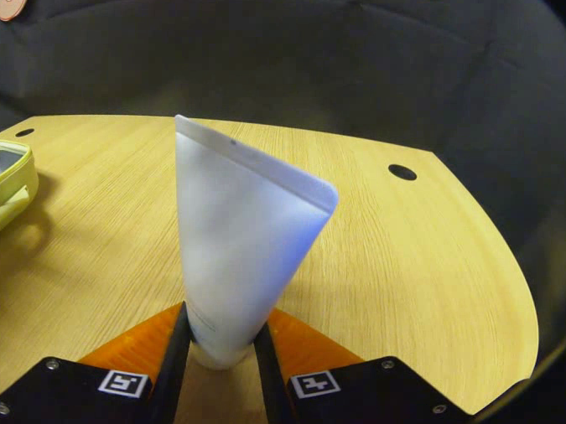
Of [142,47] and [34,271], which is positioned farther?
[142,47]

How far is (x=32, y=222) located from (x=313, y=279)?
1.013 feet

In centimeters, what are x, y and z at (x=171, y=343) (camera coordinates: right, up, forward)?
(-4.4, -6.7, 9.7)

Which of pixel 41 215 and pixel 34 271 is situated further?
pixel 41 215

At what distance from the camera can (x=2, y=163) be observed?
23.0 cm

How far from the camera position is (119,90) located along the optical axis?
426 millimetres

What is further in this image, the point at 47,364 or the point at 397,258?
the point at 397,258

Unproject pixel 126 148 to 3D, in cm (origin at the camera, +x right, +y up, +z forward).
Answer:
(-24.6, 11.4, 36.2)

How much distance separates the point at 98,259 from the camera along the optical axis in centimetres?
19.7

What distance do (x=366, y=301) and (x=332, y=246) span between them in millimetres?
73

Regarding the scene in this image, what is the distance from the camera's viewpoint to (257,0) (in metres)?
0.30

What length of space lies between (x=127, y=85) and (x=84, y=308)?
0.49 meters

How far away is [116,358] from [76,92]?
643 mm

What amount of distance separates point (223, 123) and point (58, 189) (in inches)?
13.00

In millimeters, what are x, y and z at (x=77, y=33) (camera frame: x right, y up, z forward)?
(-387, 413, 302)

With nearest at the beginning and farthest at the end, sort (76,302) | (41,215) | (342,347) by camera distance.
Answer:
(342,347) < (76,302) < (41,215)

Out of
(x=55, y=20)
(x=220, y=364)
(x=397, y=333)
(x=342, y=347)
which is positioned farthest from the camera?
(x=55, y=20)

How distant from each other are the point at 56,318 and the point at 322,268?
0.23 meters

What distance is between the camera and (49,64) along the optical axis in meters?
0.34

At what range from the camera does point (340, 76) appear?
1.346 feet

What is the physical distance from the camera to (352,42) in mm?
357

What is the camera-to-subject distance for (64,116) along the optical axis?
18.19 inches

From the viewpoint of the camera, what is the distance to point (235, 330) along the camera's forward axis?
0.353ft
